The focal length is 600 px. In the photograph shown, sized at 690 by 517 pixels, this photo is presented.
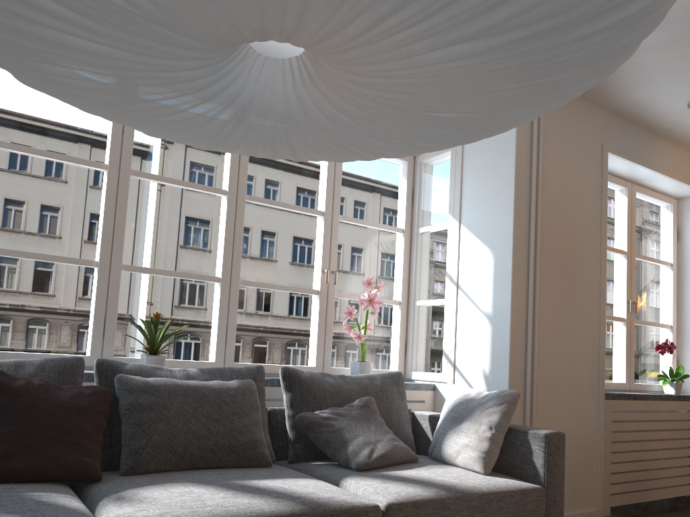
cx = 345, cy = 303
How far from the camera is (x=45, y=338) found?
51.9 meters

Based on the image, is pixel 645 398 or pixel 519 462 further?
pixel 645 398

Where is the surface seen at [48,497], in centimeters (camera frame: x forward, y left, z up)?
(193, 96, -63)

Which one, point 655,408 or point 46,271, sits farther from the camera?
point 46,271

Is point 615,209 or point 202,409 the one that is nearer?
point 202,409

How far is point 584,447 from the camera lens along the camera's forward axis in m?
3.88

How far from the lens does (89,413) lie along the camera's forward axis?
7.70 ft

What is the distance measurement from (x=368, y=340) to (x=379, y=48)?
52.1 m

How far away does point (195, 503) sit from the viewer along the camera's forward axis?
78.7 inches

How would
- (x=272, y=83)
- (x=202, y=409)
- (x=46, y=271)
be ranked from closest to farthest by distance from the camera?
(x=272, y=83), (x=202, y=409), (x=46, y=271)

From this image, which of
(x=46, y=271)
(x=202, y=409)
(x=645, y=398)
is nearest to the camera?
(x=202, y=409)

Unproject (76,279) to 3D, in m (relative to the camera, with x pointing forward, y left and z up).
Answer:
(52.99, 23.88, 2.10)

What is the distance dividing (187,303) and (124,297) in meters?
6.15

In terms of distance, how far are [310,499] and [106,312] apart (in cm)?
167

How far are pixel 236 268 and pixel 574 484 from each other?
2531 mm

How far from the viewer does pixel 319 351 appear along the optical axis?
3890mm

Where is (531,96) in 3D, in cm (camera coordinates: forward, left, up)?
(119, -37, 41)

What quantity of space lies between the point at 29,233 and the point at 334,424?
56.9 meters

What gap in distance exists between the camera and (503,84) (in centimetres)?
111

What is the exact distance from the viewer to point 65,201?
2088 inches

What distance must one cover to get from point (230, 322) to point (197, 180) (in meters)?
52.3

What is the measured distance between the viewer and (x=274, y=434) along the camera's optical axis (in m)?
3.05

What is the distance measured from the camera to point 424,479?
2.61m
